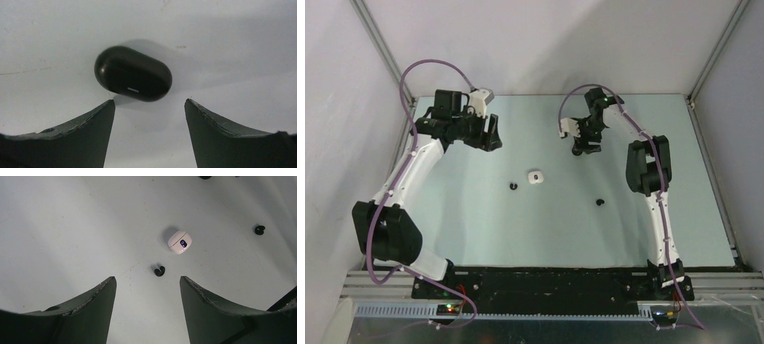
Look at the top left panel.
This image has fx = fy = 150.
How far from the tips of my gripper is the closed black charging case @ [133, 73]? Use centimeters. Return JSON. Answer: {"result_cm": 4.2}
